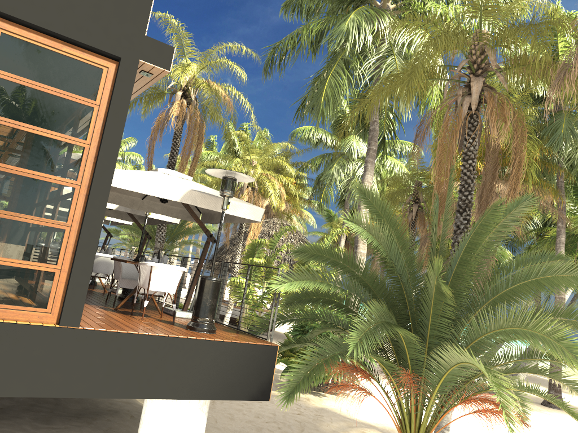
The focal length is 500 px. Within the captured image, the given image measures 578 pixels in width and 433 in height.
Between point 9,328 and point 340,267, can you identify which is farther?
point 340,267

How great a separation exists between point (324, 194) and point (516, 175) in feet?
73.5

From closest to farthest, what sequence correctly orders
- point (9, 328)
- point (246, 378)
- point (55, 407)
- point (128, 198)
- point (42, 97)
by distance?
point (9, 328) → point (42, 97) → point (246, 378) → point (55, 407) → point (128, 198)

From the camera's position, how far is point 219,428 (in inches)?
337

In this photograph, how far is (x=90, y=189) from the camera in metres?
5.34

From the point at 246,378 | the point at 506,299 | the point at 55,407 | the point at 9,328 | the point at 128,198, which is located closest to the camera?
the point at 9,328

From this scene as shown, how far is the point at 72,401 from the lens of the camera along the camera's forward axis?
849 centimetres

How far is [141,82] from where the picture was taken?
6305mm

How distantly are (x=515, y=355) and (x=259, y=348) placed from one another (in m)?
3.46

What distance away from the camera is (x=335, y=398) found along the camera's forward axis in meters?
12.4

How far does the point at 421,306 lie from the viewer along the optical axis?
23.2 feet

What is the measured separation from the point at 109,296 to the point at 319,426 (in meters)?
4.70

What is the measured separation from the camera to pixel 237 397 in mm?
6179

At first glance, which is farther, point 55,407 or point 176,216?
point 176,216

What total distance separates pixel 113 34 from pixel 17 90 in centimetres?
118

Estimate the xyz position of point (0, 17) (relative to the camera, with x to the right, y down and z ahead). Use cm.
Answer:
(-286, -187, 495)

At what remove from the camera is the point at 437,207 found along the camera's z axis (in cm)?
850

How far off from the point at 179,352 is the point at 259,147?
123 feet

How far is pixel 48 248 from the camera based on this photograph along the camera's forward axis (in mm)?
5138

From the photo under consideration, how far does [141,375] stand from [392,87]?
305 inches

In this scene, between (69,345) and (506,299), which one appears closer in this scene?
(69,345)

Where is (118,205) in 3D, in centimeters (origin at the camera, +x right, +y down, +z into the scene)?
(-334, -3, 983)

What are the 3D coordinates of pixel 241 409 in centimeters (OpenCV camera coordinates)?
(-94, 405, 998)
